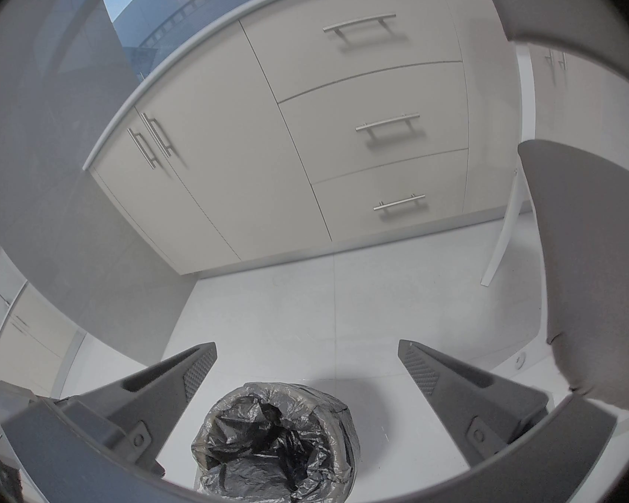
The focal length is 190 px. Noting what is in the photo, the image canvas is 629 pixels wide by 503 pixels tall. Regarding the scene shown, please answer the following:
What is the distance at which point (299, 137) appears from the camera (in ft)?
1.38

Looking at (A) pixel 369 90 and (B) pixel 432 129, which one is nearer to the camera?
(A) pixel 369 90

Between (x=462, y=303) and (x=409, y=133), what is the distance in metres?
0.47

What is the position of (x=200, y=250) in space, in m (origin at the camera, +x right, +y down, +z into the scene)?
(-0.469, -0.004, 0.717)

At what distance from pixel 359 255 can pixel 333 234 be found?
0.16 metres

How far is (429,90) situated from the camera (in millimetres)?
316

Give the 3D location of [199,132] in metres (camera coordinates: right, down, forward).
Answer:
(-0.298, -0.312, 0.402)

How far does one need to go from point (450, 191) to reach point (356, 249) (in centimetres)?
39.2

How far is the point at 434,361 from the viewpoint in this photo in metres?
0.07

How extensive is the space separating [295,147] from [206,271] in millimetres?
787

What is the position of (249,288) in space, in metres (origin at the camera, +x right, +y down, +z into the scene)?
(-0.278, 0.158, 0.791)

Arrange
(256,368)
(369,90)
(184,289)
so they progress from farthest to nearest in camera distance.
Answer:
(184,289)
(256,368)
(369,90)

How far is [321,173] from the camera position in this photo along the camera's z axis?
487mm

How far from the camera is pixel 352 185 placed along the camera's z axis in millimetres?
505

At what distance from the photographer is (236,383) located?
0.50 metres

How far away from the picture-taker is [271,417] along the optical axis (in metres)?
0.25

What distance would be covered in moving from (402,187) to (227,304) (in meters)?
0.78

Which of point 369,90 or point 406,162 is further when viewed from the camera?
point 406,162

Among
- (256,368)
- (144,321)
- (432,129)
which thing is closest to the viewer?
(432,129)

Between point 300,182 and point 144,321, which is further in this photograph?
point 144,321

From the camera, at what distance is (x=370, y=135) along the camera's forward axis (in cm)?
40.8

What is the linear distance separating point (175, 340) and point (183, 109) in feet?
2.94

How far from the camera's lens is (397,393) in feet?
1.23
